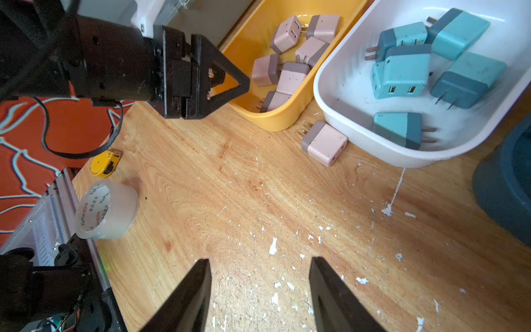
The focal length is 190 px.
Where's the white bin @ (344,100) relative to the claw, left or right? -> Right, as far as I can tell.
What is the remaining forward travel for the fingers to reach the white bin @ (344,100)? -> About 8.6 in, forward only.
